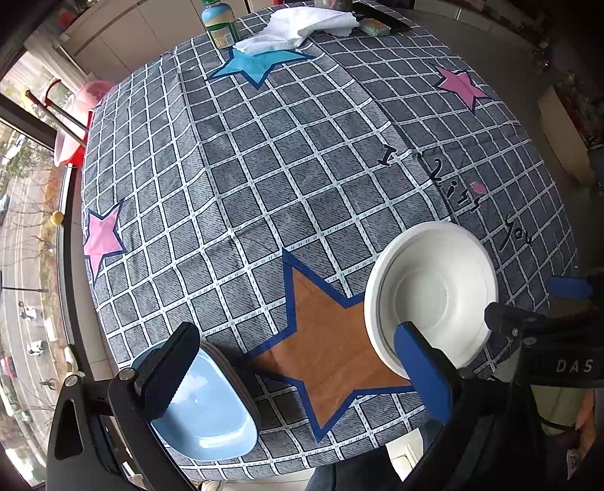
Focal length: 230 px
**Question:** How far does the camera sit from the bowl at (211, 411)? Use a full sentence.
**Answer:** Along the camera's viewing axis, the bowl at (211, 411) is 0.20 m out.

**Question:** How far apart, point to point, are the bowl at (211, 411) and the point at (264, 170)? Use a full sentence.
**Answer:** The distance of the bowl at (211, 411) from the point at (264, 170) is about 0.27 m.

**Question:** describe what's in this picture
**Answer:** A table with a dark checked, star-patterned tablecloth holds a white bowl, a light blue dish, a white cloth and a bottle near the far edge, with black gripper parts in the foreground and a window on the left.

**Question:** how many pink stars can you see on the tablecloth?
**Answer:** There are two pink stars.

